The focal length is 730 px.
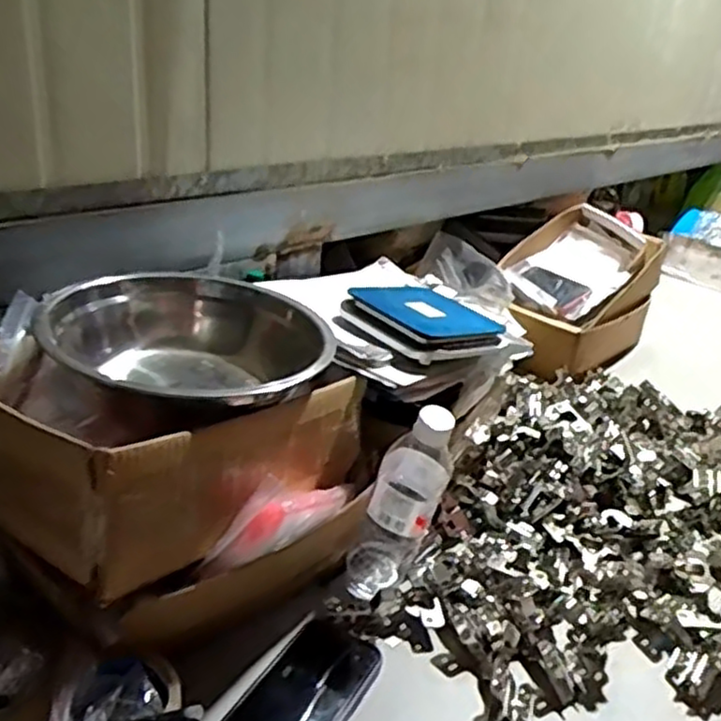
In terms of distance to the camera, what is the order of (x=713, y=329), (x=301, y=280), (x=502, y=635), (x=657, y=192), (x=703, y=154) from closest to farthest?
(x=502, y=635) < (x=301, y=280) < (x=713, y=329) < (x=703, y=154) < (x=657, y=192)

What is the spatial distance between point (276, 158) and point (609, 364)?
736 mm

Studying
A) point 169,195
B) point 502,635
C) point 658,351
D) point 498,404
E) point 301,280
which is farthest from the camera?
point 658,351

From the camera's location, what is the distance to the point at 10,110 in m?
0.616

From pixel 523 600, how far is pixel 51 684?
42.1 centimetres

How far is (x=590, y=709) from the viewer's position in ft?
2.118

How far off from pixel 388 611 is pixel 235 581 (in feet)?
0.577

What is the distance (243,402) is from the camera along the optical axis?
0.584 meters

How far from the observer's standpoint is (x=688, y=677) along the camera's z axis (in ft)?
2.192

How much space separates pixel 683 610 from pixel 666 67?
114.1 cm

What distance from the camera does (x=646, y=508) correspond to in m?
0.876

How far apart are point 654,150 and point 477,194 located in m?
0.614

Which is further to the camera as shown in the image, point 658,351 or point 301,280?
point 658,351

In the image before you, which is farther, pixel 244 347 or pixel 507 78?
pixel 507 78

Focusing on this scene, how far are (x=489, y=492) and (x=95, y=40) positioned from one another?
24.35 inches

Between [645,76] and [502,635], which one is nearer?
[502,635]

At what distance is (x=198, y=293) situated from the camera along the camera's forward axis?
0.744m

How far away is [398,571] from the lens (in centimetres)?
74.4

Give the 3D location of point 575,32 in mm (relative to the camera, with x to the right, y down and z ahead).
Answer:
(350, -534, 1193)

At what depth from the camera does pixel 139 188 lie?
29.68 inches

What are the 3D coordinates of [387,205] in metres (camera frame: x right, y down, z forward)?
(0.037, -0.217, 1.028)

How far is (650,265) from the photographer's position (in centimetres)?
126.8

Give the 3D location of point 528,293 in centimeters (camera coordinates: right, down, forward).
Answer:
(28.5, -11.3, 124.1)
